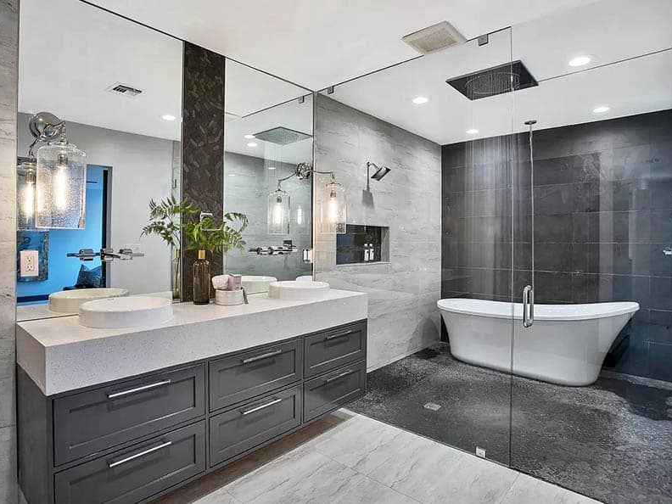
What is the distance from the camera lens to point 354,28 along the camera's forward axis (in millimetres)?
2418

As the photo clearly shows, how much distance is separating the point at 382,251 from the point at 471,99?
1.33 m

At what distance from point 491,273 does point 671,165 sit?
1.09 meters

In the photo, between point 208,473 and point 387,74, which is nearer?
point 208,473

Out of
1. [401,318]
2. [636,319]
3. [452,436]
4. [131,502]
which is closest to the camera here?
[131,502]

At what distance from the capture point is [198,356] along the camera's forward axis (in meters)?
2.03

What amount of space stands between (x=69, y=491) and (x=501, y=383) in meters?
2.42

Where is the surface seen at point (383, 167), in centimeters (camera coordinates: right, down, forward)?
(40, -70, 335)

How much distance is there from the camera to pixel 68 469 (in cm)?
160

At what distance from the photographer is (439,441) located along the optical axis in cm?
276

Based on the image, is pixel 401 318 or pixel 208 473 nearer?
pixel 208 473

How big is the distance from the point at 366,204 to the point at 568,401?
1.99 metres

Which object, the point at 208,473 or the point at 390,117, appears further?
the point at 390,117

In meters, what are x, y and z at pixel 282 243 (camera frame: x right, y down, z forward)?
(-0.43, -0.07, 3.29)

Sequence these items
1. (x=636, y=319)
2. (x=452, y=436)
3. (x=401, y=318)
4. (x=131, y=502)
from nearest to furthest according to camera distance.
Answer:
(x=131, y=502) → (x=636, y=319) → (x=452, y=436) → (x=401, y=318)

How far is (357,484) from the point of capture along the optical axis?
2.27 metres

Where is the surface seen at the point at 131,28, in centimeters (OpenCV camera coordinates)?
(-118, -128, 229)

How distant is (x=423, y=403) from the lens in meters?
3.01

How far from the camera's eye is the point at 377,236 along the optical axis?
134 inches

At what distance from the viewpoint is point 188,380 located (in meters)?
1.98

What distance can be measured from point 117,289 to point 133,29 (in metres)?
1.51

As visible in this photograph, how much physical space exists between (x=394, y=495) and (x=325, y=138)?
8.92ft

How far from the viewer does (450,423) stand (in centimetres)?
282
